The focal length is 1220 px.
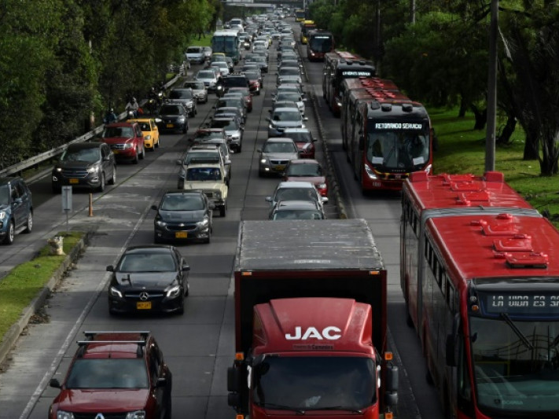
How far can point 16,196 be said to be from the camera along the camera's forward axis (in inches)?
1509

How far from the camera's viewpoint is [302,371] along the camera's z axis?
1585 cm

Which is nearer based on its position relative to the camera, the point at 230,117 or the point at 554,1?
the point at 554,1

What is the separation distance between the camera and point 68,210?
38.0 m

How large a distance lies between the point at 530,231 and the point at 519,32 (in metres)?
26.4

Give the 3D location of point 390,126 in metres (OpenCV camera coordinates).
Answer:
(4.06, -3.03, 44.82)

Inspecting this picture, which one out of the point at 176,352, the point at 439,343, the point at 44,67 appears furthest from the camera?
the point at 44,67

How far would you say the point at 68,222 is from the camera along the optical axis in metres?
42.0

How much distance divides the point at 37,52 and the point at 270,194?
11.9 meters

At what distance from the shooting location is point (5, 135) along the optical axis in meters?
52.2

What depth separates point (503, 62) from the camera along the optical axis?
4804 cm

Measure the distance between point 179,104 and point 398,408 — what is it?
52.0 metres

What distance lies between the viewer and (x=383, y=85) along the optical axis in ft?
187

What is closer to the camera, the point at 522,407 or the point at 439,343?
the point at 522,407

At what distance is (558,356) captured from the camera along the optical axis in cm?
1615

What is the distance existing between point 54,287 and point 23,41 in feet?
70.8

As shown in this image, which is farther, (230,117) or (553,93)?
(230,117)

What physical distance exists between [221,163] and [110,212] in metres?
5.29

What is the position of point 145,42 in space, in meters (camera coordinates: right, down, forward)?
(-8.58, -10.75, 78.25)

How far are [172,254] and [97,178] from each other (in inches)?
750

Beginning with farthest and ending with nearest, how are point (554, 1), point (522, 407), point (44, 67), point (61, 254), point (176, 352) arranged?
point (44, 67) → point (554, 1) → point (61, 254) → point (176, 352) → point (522, 407)

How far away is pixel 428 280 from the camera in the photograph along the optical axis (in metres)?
21.9

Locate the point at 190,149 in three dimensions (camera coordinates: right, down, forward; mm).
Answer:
(-3671, -2469, 50388)
